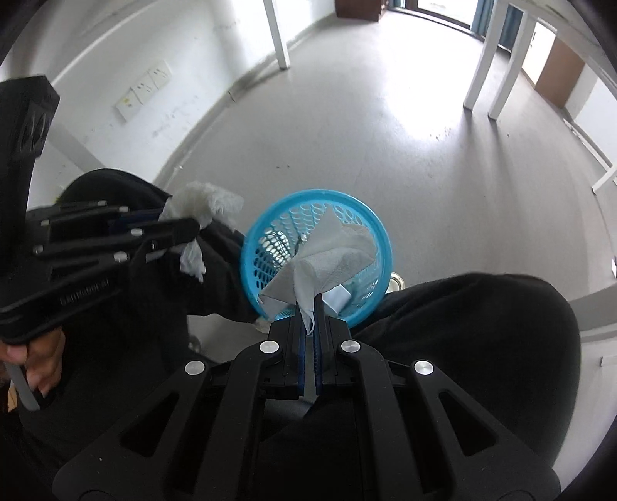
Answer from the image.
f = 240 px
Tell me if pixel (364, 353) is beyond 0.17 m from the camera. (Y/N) N
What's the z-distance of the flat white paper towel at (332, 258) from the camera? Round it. 13 cm
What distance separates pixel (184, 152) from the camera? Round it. 86 cm
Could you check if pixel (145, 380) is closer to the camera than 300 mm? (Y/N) Y
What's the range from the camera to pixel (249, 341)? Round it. 60 cm
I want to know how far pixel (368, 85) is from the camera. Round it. 94 cm
